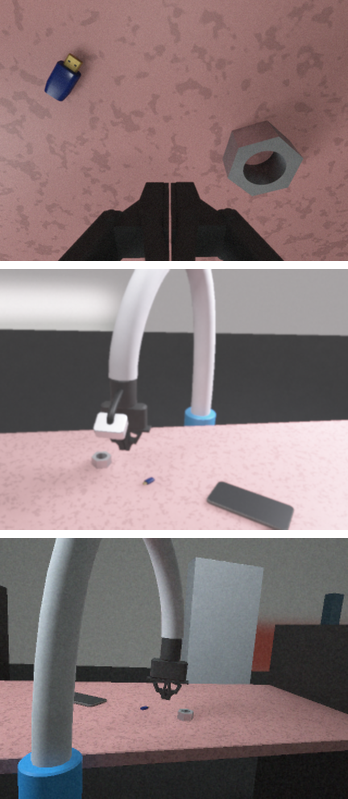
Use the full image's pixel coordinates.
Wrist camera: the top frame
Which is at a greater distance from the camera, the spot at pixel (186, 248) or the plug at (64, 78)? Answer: the plug at (64, 78)
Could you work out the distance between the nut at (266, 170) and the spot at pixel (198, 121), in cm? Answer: 5.6 cm
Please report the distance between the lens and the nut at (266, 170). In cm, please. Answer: 15.8 cm
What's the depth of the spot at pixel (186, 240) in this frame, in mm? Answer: 83 mm
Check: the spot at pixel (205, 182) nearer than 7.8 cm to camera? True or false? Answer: false
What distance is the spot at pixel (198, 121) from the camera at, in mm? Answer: 152 mm
